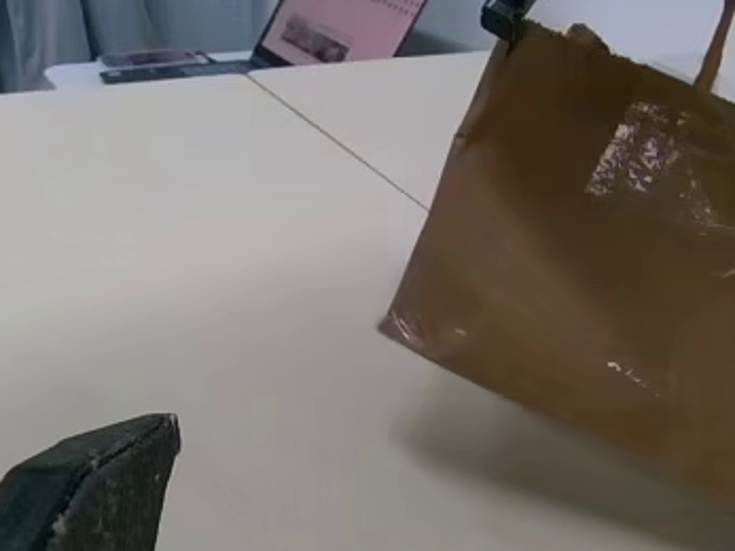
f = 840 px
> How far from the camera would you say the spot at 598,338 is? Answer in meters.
0.301
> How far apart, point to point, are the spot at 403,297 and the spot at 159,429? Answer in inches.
9.1
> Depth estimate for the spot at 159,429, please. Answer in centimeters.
9.6
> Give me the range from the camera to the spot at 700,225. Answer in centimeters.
28.4
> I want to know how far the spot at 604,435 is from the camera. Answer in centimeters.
30.6
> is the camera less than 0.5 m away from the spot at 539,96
Yes.
